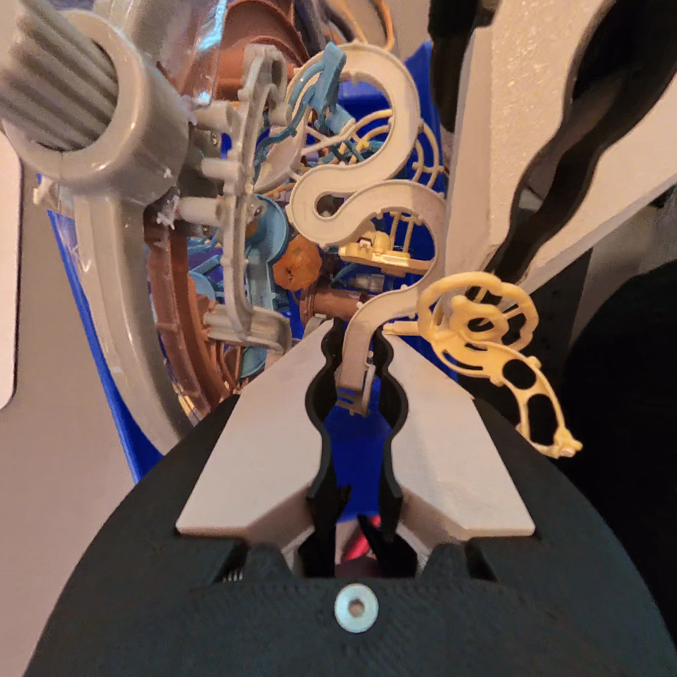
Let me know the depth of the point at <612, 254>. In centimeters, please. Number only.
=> 32.3
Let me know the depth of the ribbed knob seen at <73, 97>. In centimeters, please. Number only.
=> 6.6
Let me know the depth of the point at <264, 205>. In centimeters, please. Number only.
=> 12.1
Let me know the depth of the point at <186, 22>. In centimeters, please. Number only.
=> 10.5
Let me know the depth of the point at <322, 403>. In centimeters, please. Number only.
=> 10.2
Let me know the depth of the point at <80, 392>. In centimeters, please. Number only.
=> 31.0
